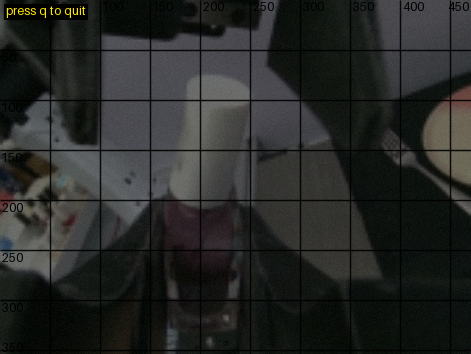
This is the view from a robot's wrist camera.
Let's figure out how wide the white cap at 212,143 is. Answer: 0.6 inches
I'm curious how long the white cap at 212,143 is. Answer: 1.3 inches
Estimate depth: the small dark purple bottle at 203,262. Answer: 4.4 inches
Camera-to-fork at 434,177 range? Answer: 21.4 inches
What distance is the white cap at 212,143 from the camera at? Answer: 4.0 inches
